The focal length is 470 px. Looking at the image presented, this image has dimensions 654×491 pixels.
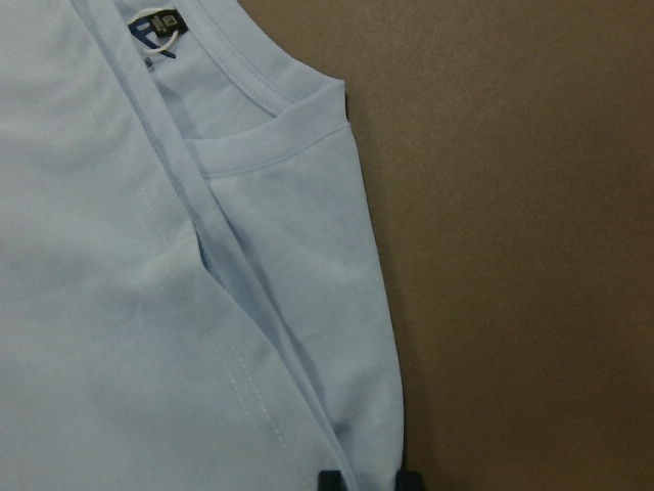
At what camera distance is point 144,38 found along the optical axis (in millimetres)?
228

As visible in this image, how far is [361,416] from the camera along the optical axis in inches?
6.53

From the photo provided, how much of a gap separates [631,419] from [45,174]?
0.26m

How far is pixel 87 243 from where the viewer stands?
0.692ft

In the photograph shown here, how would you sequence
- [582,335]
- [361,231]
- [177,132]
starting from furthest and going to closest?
[177,132], [361,231], [582,335]

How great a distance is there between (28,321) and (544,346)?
21.2 centimetres

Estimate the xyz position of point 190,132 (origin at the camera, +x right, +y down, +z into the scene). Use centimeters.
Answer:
(-6.1, -5.0, 21.1)

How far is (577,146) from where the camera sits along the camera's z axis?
16.7cm

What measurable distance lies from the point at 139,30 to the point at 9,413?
0.18 metres

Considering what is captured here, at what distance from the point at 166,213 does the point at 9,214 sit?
3.37 inches

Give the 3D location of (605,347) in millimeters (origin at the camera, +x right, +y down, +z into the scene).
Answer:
(89, 33, 151)

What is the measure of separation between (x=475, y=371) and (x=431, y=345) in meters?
0.02

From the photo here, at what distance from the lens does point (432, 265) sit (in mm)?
171

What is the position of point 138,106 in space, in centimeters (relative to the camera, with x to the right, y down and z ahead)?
(-8.9, -6.4, 22.1)

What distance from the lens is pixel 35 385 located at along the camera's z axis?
202 mm

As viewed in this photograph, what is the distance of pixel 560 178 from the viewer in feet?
0.55

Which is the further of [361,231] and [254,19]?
[254,19]

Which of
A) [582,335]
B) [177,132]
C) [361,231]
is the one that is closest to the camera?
[582,335]

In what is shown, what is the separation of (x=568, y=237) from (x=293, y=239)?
99mm

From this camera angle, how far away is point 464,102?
7.13 inches

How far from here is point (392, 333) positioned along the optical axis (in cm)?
16.9

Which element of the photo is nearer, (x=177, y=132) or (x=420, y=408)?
(x=420, y=408)

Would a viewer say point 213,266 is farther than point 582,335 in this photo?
Yes
